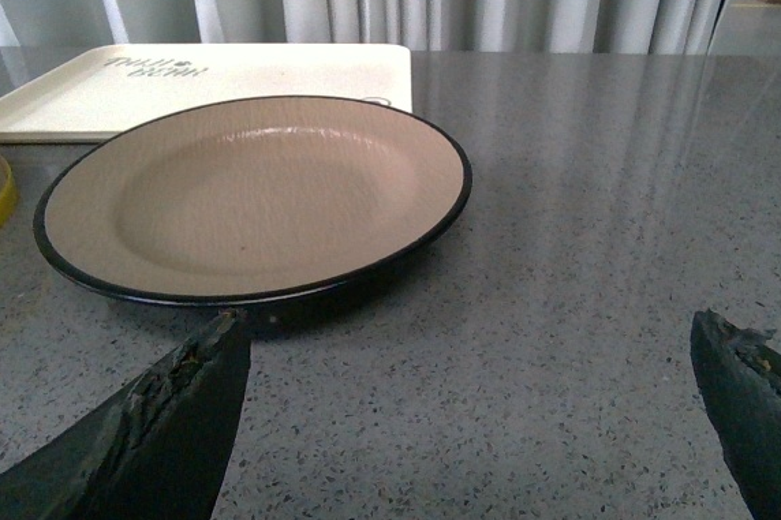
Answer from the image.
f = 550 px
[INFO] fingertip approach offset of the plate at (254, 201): 20.6cm
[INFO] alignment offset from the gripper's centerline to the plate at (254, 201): Left: 10.4cm / down: 9.1cm
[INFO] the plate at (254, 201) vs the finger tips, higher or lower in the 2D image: Higher
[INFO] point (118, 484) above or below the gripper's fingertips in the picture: Below
